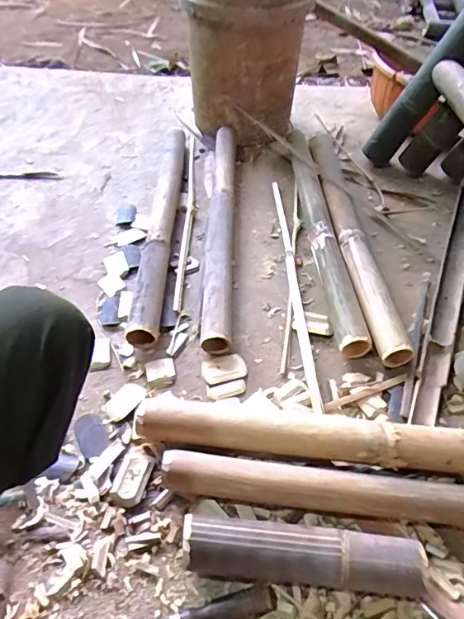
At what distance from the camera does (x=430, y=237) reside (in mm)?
923

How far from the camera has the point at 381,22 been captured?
7.090 feet

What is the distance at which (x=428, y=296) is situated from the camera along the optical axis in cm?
80.4

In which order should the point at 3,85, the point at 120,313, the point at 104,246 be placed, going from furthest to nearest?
the point at 3,85
the point at 104,246
the point at 120,313

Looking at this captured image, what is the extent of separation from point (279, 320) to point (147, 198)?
1.397 ft

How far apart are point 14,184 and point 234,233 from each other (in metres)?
0.523

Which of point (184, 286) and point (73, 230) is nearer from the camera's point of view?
point (184, 286)

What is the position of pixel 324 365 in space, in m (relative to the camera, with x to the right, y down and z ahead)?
(0.146, 0.088, 0.734)

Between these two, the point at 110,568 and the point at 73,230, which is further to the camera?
the point at 73,230

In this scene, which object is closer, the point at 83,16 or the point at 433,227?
the point at 433,227

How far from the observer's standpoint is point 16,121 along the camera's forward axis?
3.981 ft

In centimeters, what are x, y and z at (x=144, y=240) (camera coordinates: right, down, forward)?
(-16.7, -13.2, 88.2)

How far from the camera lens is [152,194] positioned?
3.296ft

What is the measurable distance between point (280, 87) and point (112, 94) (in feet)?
1.802

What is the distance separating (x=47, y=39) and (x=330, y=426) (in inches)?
85.36

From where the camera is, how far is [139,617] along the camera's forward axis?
514mm

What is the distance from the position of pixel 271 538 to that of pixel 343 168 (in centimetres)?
81.4

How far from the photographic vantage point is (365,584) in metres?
0.502

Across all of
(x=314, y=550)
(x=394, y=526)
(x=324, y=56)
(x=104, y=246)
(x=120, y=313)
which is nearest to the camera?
(x=314, y=550)

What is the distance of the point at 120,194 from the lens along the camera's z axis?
1.029 metres

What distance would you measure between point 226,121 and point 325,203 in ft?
1.150

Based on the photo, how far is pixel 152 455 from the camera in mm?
625

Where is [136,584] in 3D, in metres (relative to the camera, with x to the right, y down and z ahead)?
(-0.109, 0.316, 0.533)
